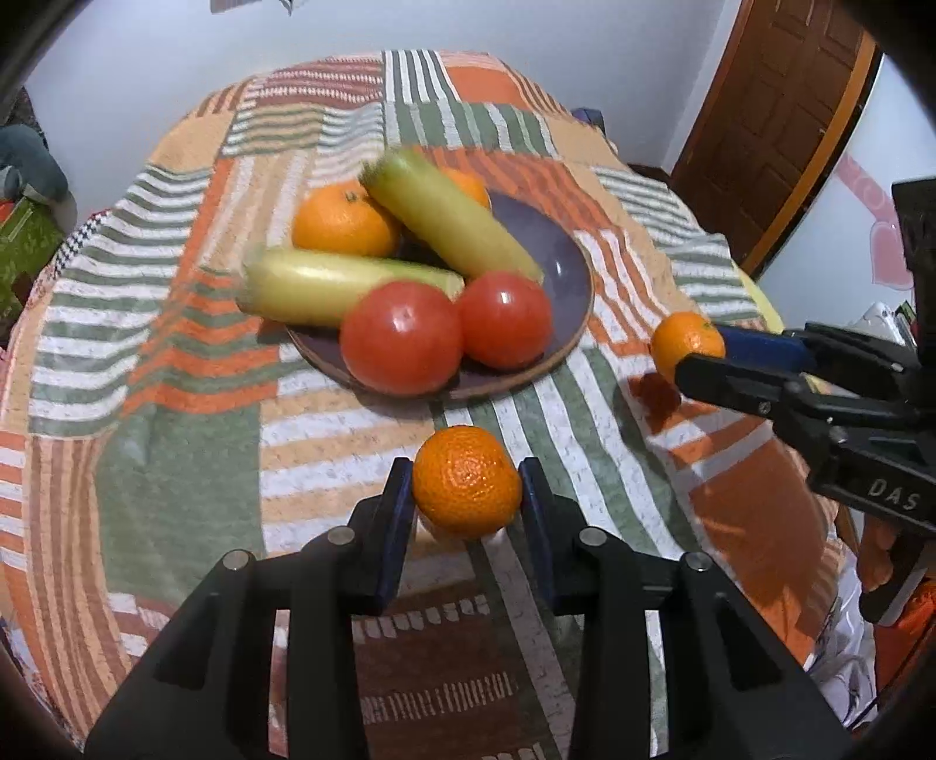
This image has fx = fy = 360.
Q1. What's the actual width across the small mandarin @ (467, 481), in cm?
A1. 3.2

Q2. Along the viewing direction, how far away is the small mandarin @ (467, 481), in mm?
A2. 99

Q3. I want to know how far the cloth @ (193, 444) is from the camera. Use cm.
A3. 13.6

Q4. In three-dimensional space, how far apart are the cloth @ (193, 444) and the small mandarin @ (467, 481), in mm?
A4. 140

